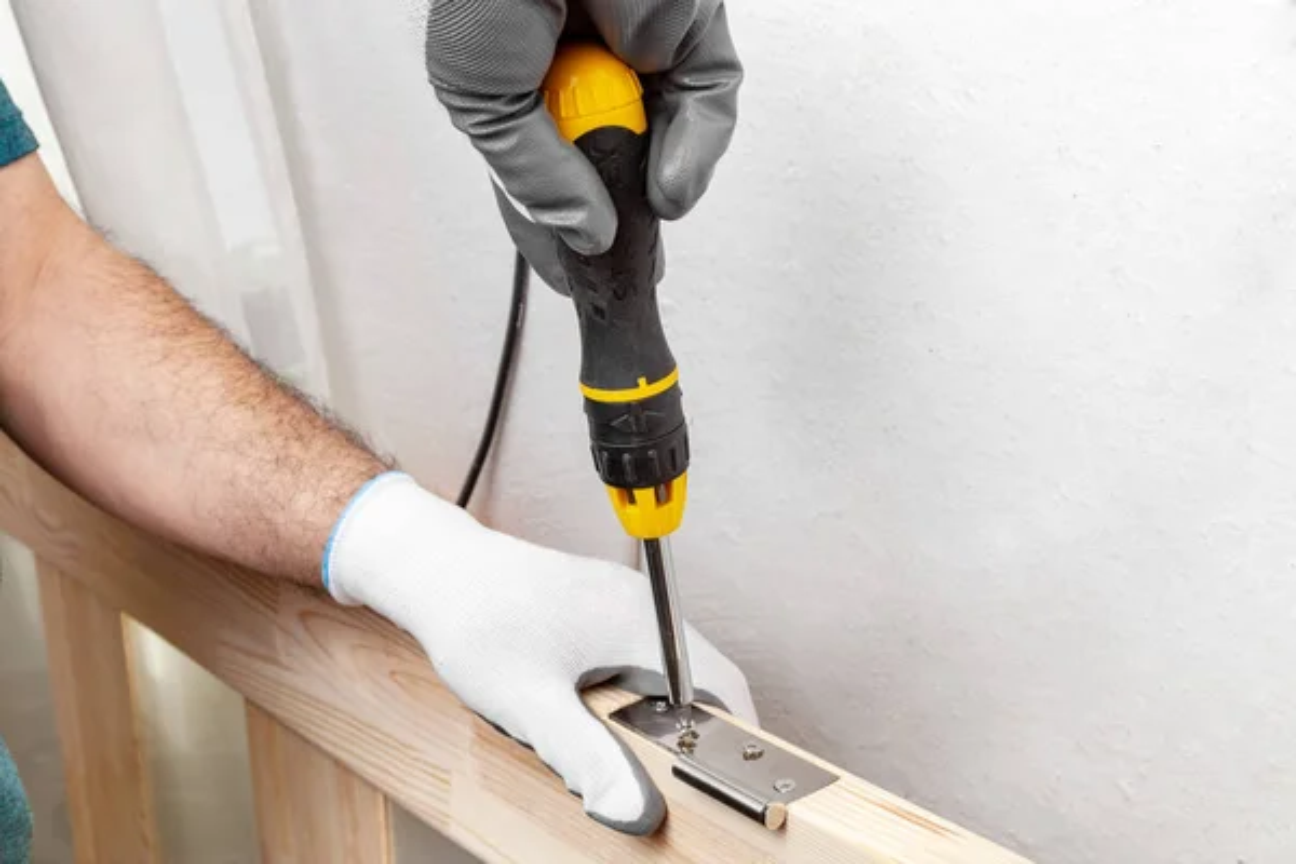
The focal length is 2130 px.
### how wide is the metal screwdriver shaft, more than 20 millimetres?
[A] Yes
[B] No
[B]

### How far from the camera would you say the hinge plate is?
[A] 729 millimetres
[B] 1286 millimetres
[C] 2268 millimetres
[A]

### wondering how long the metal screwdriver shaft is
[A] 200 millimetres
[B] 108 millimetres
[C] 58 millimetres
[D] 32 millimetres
[C]

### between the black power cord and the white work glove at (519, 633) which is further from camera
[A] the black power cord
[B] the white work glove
[A]

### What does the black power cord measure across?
6 millimetres

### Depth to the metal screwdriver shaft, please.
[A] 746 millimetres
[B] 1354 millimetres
[A]

